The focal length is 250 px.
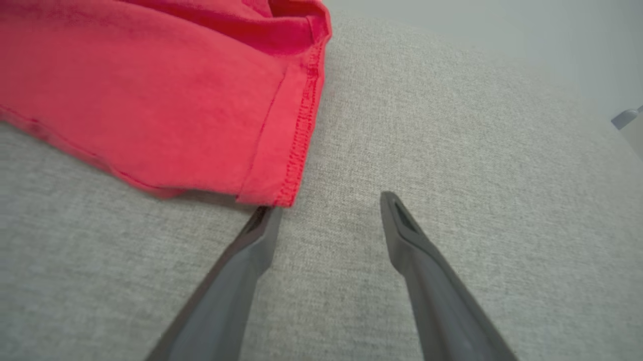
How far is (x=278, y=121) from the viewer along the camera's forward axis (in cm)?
10.6

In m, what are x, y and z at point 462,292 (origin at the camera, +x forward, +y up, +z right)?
(0.062, -0.029, 0.036)

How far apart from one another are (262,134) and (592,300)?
0.568 feet

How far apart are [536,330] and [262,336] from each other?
113 millimetres

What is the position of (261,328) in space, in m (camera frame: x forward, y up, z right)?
(0.083, -0.051, -0.021)

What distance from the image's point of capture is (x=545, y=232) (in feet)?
0.426

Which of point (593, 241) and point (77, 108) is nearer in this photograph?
point (77, 108)

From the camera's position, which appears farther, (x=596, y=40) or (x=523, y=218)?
(x=596, y=40)

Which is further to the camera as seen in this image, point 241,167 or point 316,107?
point 316,107

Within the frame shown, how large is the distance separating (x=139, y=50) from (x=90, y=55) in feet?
0.066

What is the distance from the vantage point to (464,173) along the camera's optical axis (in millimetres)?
141

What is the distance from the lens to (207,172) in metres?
0.093

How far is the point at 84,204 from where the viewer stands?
0.093 meters

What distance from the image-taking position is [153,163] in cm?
9.2

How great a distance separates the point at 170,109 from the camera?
0.325ft

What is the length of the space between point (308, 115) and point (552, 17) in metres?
0.650

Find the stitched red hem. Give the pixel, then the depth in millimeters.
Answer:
(300,126), 107 millimeters

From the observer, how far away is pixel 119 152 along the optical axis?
92 mm
